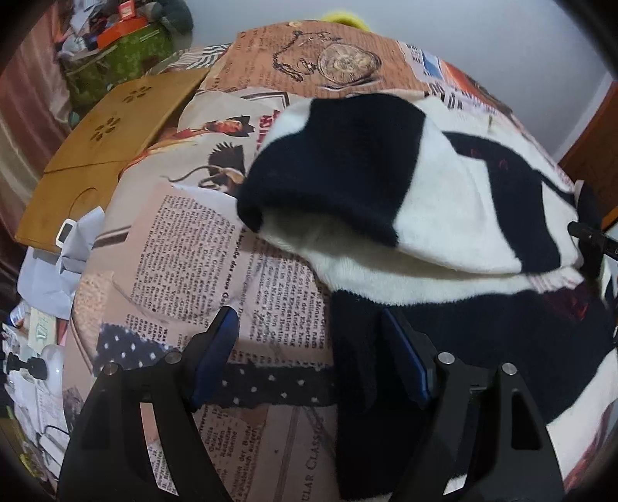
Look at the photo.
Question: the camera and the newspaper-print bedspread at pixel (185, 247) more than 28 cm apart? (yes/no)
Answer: no

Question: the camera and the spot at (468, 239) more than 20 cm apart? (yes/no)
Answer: no

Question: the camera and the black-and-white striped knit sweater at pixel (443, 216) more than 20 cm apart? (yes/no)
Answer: no

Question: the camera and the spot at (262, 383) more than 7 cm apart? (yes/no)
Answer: yes

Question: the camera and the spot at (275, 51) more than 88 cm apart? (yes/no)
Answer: no

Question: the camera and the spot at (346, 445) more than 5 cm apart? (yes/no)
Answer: yes

